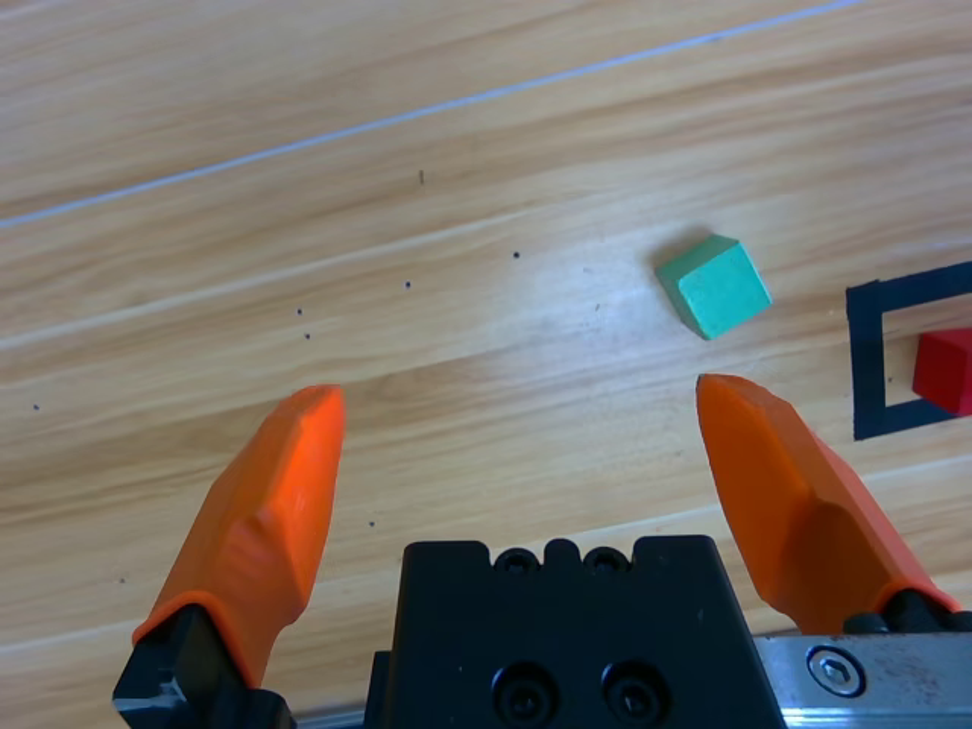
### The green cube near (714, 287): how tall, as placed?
4.2 cm.

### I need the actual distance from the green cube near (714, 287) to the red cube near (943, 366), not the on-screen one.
15.4 cm.

